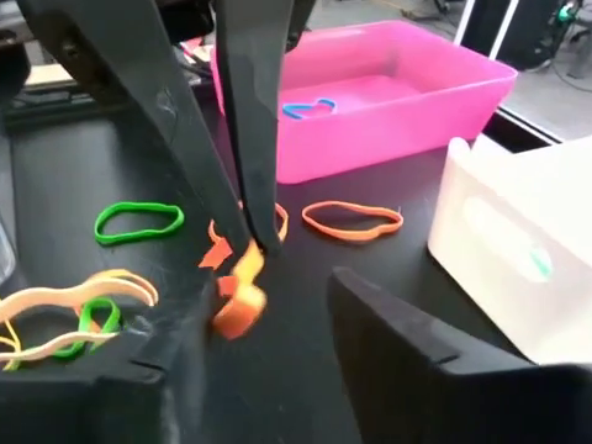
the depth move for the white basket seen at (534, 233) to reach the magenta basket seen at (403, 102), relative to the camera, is farther
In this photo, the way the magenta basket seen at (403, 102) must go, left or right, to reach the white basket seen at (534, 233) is right.
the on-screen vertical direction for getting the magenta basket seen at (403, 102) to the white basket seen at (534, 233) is down
